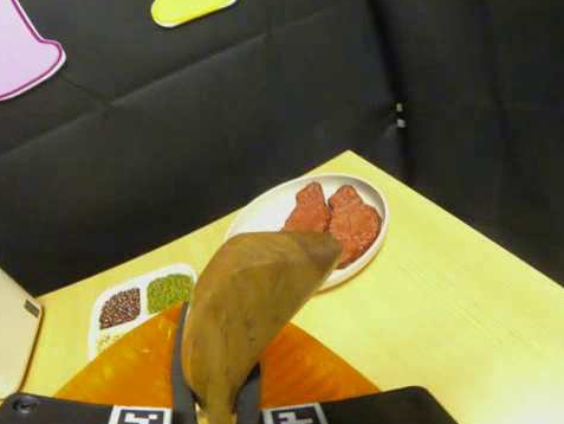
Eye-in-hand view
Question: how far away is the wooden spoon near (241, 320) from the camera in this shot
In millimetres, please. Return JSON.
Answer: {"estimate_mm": 97}

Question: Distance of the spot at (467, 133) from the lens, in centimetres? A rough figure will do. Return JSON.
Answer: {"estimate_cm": 72}

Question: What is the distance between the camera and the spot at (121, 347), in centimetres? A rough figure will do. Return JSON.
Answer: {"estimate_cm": 11}

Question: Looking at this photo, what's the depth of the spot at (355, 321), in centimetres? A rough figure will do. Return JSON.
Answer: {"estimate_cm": 35}

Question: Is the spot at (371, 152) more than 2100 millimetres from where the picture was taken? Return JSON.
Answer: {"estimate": false}

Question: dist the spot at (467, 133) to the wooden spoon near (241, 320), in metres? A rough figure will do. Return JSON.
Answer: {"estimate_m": 0.77}

